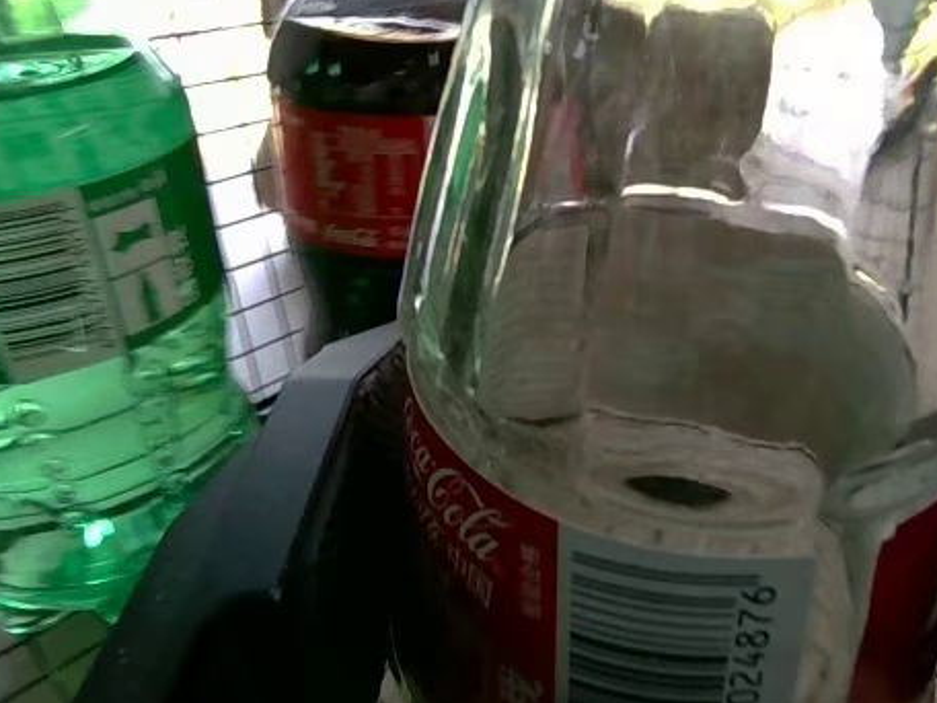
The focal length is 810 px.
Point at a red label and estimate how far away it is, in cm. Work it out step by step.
Position in the image: (354, 167)
Edges: (334, 249), (352, 113)
Span in pixels = √((352 − 334)² + (249 − 113)²) = 137 px
True span ≈ 3.0 cm
Depth = focal length × true span / span in pixels = 810 × 3.0 / 137 = 17.7 cm
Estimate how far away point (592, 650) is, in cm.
5.9
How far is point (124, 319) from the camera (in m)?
0.143
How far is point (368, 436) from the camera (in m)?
0.071
